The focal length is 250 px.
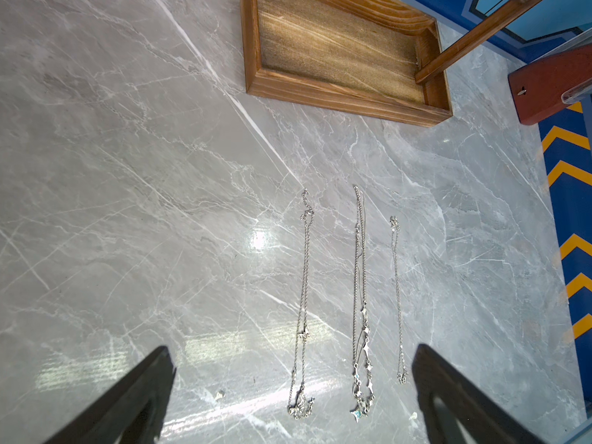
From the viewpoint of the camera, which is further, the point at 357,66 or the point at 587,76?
the point at 587,76

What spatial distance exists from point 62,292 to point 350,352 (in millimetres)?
271

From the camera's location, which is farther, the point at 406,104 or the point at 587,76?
the point at 587,76

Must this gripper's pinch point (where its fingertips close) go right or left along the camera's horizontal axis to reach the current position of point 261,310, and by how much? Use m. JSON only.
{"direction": "left", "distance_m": 0.033}

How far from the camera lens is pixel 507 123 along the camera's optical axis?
19.89 inches

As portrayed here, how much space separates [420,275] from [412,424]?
17.1cm

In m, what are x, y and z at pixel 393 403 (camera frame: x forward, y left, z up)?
(0.300, -0.116, -0.202)

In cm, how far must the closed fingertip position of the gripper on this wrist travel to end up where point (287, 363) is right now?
17.7

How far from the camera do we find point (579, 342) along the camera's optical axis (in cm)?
56.1

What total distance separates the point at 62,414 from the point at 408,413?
1.126 feet

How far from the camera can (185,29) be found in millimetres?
249

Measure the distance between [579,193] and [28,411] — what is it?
3.066 feet

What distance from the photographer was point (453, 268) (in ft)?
1.24

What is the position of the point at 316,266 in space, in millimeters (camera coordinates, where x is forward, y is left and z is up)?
(279, -23, -47)

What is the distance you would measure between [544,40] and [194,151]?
2.635 ft

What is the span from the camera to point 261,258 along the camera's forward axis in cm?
25.4

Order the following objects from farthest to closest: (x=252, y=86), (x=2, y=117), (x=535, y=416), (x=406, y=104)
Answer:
(x=535, y=416) → (x=406, y=104) → (x=252, y=86) → (x=2, y=117)

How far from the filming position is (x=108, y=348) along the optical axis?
7.62 inches

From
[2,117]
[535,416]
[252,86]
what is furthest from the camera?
[535,416]

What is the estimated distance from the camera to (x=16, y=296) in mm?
175

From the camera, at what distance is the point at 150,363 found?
0.267 feet

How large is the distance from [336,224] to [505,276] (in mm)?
351

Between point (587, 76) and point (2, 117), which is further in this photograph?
point (587, 76)

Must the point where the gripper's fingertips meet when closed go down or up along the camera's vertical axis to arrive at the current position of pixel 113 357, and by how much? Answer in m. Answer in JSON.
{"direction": "down", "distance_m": 0.050}

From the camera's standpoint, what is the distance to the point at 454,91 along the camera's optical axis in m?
0.44

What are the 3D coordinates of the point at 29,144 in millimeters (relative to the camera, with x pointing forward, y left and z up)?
(187, 204, 56)

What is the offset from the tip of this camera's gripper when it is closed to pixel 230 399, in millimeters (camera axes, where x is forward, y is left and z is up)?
(129, 58, -101)
